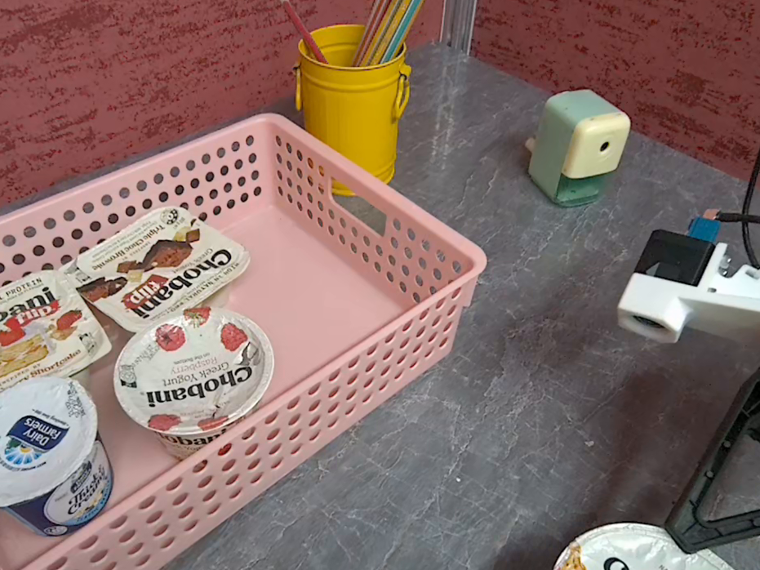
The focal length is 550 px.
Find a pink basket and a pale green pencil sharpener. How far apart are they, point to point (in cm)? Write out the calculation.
Pink basket: at (358, 298), depth ≈ 45.4 cm
Pale green pencil sharpener: at (575, 144), depth ≈ 49.0 cm
Offset in the image plane ≈ 23.5 cm
Depth offset = 49.0 - 45.4 = 3.6 cm
Total distance = √(offset in the image plane² + depth offset²) = √(23.5² + 3.6²) = 23.8 cm
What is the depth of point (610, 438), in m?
0.373
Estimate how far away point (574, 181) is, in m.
0.520
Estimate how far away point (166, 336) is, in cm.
35.2
